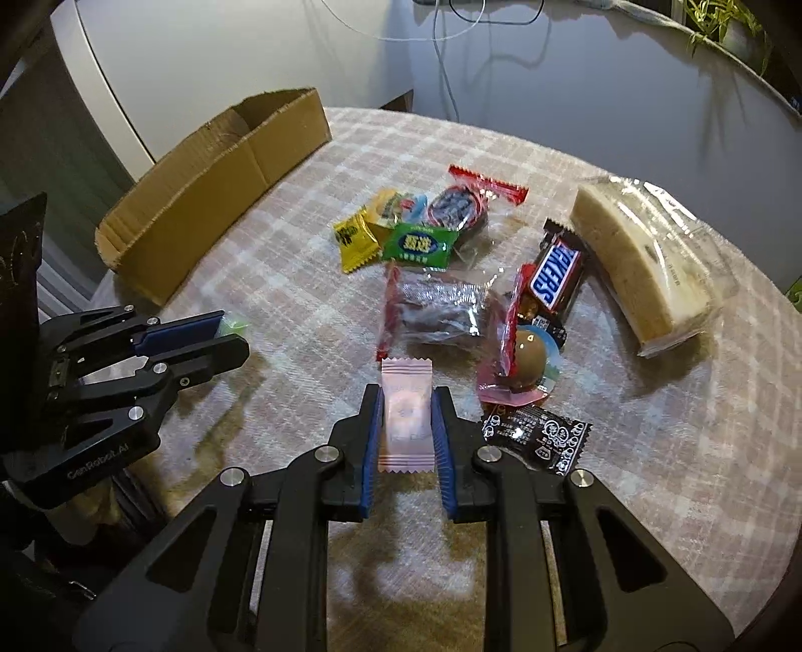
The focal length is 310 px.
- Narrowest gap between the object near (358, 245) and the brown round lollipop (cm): 9.8
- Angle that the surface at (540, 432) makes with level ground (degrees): 4
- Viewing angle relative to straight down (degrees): 29
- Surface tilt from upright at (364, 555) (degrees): 90
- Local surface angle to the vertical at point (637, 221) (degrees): 86
